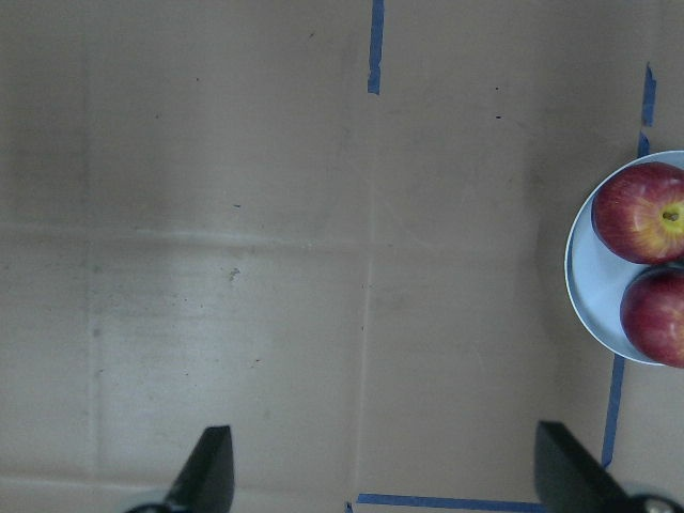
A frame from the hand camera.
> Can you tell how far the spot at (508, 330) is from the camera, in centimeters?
44.8 cm.
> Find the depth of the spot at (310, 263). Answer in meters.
0.445 m.
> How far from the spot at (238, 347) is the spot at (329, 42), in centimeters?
28.1 cm.
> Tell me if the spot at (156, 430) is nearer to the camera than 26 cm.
Nope.
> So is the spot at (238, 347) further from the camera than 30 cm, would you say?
Yep.
